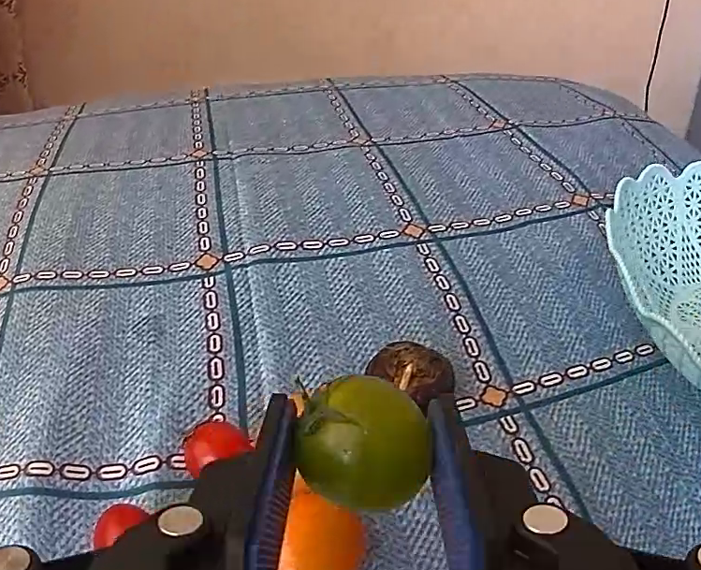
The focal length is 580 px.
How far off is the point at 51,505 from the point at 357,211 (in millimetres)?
250

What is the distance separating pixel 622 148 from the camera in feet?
1.458

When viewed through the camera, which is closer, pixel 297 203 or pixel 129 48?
pixel 297 203

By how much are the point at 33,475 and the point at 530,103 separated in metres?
0.510

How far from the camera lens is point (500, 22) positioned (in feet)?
3.855

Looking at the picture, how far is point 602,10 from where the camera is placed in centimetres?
119.3

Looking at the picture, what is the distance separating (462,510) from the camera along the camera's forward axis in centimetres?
8.0

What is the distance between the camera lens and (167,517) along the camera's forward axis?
0.249ft

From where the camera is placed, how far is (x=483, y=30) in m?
1.179

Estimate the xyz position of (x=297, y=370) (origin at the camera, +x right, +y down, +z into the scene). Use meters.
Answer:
(-0.025, 0.040, 0.269)

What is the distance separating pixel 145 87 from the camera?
110.4 centimetres

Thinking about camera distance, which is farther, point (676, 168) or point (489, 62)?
point (489, 62)

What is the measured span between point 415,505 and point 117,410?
0.137 m

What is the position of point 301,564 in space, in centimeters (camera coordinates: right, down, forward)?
(-1.6, 9.1, 17.1)

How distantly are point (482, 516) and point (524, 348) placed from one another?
0.718 ft

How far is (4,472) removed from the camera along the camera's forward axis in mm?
204

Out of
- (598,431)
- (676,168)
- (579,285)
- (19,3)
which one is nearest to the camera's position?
(598,431)

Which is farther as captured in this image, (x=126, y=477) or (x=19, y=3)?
(x=19, y=3)

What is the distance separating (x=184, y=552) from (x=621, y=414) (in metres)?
0.236

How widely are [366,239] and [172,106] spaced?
0.887ft

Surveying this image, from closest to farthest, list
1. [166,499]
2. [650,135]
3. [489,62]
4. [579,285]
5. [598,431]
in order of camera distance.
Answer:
1. [166,499]
2. [598,431]
3. [579,285]
4. [650,135]
5. [489,62]

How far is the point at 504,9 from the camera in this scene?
1157mm

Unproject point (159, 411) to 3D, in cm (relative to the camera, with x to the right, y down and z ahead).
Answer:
(-8.4, 5.6, 24.2)
